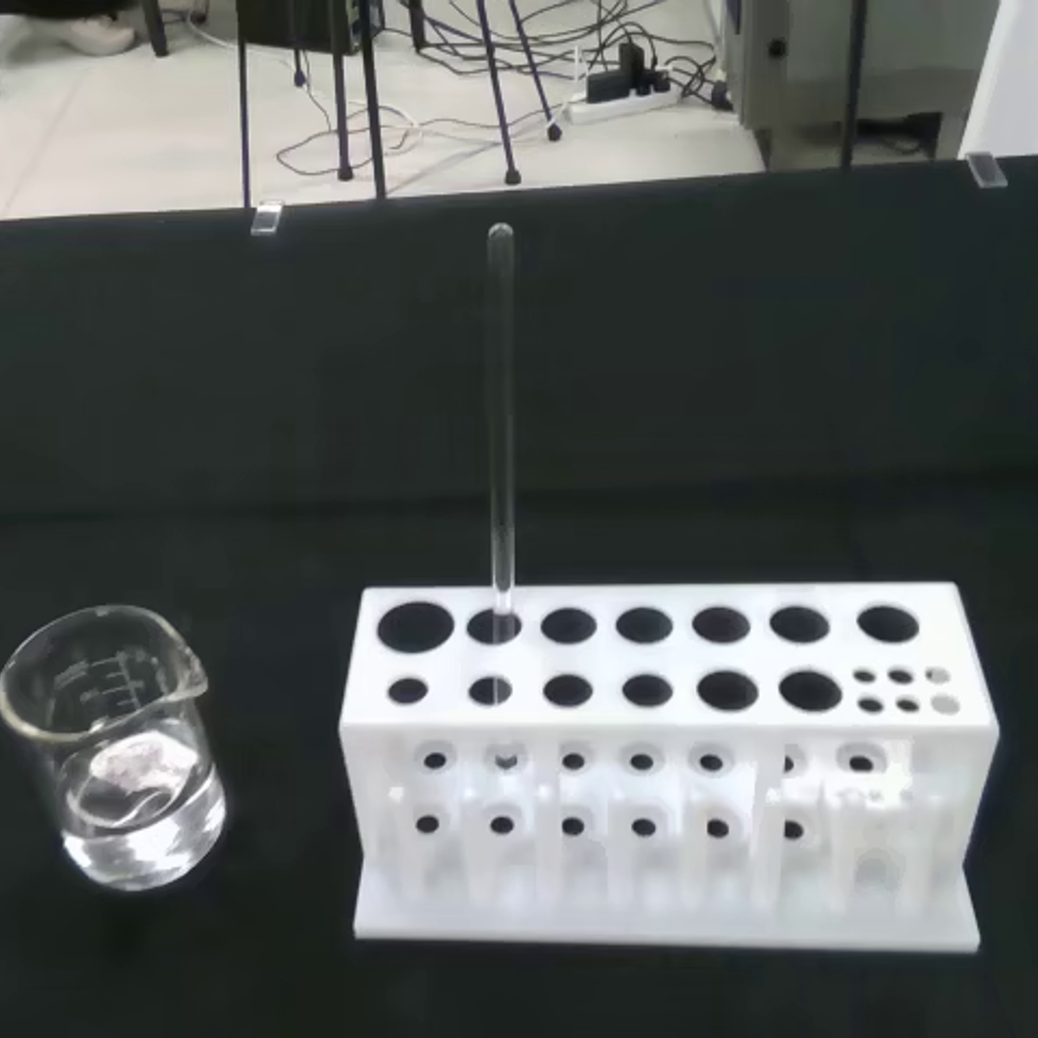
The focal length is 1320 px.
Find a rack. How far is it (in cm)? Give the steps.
Pixel: (673, 757)
Edge pixels: (347, 766), (989, 766)
Span in pixels = 989 - 347 = 642 px
Physical span ≈ 22.8 cm
Distance = focal length · physical span / span in pixels = 1320 · 22.8 / 642 = 46.9 cm
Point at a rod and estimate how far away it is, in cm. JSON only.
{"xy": [500, 414], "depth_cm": 46.7}
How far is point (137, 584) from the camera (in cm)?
67.1
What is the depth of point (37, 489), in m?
0.74
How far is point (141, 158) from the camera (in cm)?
274.0
